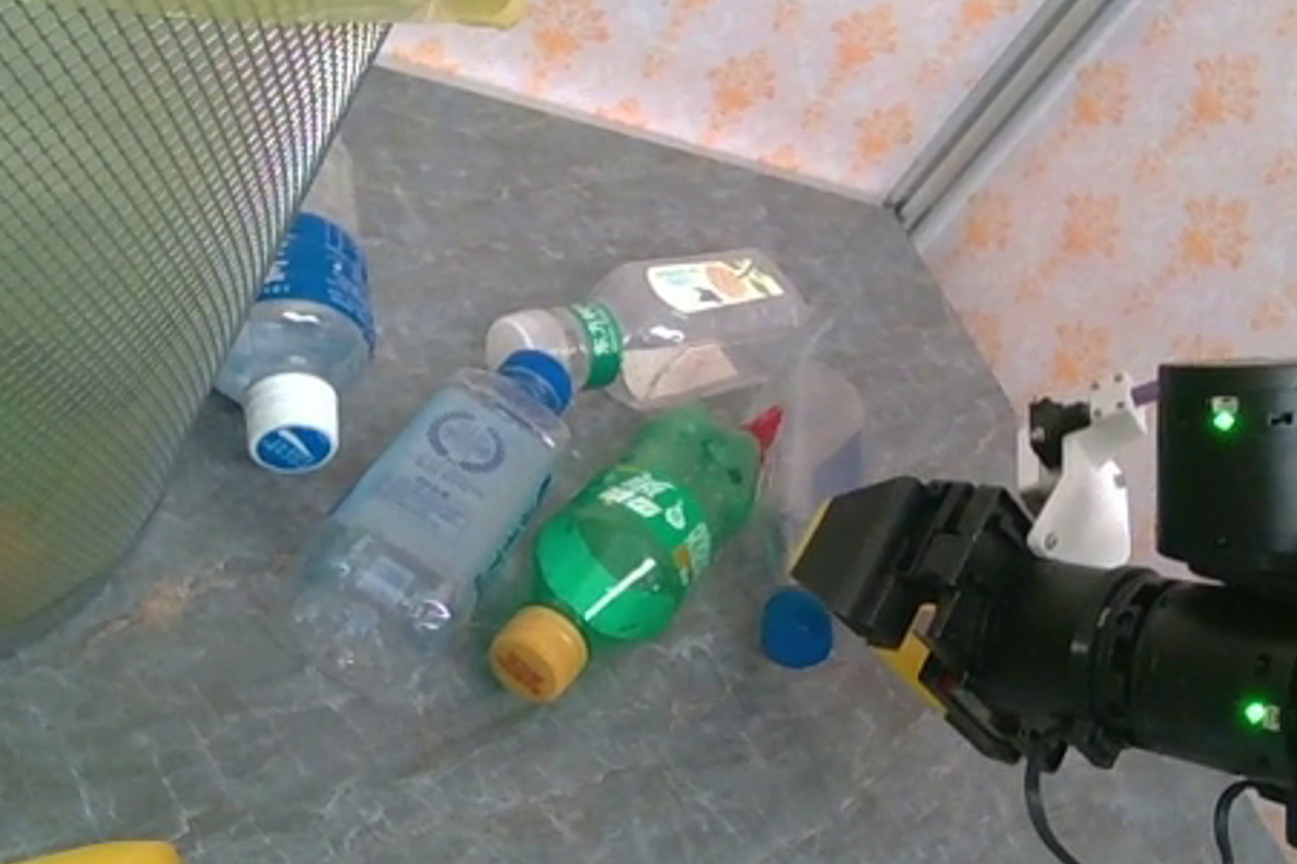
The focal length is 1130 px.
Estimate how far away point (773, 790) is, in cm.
45.4
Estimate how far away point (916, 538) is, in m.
0.407
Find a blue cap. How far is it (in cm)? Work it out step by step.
Location: (540, 374)
Edge pixels: (511, 354), (572, 397)
Size in the image = √((572 − 511)² + (397 − 354)²) = 75 px
Actual size ≈ 3.1 cm
Distance = focal length × actual size / size in the image = 1130 × 3.1 / 75 = 46.7 cm
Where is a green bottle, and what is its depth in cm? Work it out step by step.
Location: (629, 546)
Edge pixels: (578, 500), (690, 585)
Size in the image = √((690 − 578)² + (585 − 500)²) = 141 px
Actual size ≈ 5.3 cm
Distance = focal length × actual size / size in the image = 1130 × 5.3 / 141 = 42.5 cm
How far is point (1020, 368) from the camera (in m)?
0.861
